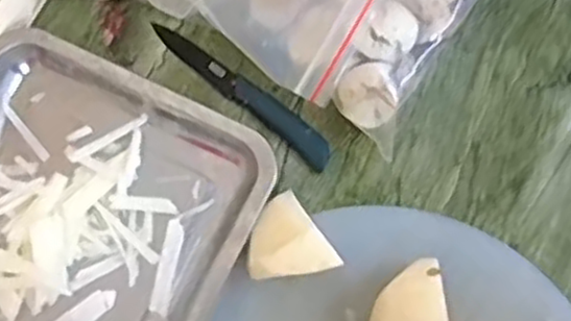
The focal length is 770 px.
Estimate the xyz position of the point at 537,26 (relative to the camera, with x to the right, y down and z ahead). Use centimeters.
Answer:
(21.3, -11.3, 65.7)

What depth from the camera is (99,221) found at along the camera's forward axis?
603mm

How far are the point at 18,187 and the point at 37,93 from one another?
86 millimetres

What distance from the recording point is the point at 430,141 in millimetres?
633

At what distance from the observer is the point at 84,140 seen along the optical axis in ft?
2.060

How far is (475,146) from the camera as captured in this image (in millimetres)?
630

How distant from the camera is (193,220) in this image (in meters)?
0.609

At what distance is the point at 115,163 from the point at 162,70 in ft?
0.301

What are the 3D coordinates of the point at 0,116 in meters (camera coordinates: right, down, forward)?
(-0.238, -0.037, 0.638)

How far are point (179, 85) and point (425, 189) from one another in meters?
0.219

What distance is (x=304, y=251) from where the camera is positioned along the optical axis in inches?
21.97

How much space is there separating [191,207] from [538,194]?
0.278m

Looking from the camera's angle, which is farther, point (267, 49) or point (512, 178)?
point (512, 178)

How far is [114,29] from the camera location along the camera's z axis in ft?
2.177

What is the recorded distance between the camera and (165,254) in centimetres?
60.1

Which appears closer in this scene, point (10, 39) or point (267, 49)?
point (267, 49)

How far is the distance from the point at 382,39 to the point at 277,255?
18.1 centimetres

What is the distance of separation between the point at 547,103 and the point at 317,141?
19.3 cm

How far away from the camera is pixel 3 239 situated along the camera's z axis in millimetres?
600

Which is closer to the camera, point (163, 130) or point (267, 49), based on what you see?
point (267, 49)

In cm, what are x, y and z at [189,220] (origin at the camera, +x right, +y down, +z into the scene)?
(-7.6, 4.8, 60.9)
